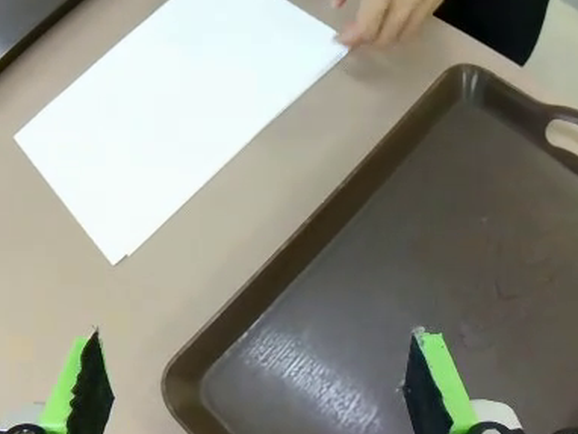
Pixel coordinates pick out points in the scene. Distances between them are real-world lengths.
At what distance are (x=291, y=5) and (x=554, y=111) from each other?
29.3 cm

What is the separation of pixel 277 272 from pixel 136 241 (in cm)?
13.9

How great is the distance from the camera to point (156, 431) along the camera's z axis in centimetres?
40.8

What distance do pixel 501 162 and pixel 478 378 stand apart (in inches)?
7.22

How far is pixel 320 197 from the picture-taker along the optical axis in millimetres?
465

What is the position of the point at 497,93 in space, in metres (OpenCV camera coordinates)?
(0.187, -0.108, 0.455)

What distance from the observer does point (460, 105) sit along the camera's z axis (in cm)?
47.2

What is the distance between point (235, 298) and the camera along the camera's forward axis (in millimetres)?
410

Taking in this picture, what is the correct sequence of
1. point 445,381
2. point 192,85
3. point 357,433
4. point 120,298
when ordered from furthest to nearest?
1. point 192,85
2. point 120,298
3. point 357,433
4. point 445,381

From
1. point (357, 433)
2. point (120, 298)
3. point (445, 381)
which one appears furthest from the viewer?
point (120, 298)

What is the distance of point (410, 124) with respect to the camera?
45.2cm

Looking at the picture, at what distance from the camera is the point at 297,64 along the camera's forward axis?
0.522 metres

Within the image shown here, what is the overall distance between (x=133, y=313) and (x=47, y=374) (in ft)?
0.327

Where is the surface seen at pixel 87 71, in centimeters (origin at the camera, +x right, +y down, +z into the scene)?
(-22.4, -16.1, 56.4)

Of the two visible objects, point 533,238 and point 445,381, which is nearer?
point 445,381

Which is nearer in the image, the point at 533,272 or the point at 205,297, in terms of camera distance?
the point at 533,272

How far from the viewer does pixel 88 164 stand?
0.515 m

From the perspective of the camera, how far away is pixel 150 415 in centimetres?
41.4

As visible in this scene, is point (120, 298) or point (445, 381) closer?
point (445, 381)

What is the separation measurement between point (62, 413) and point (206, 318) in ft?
1.120

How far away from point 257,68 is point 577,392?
412 millimetres

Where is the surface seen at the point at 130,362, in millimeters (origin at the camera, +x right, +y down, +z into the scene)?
(-131, 123, 434)

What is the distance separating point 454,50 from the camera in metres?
0.501
